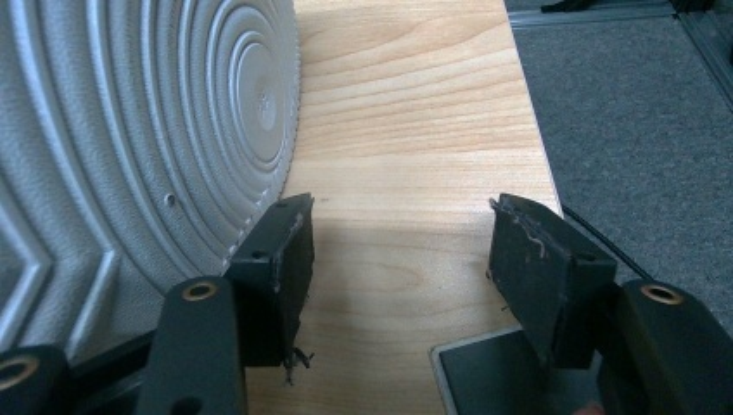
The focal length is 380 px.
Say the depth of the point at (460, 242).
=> 116 millimetres
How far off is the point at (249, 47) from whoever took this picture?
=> 112 millimetres
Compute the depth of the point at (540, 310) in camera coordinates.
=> 74 millimetres
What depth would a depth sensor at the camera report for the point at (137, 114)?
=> 70 millimetres
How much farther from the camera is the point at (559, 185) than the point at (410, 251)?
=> 685 millimetres
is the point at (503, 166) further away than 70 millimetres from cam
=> Yep
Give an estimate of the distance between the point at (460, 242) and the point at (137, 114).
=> 90 millimetres
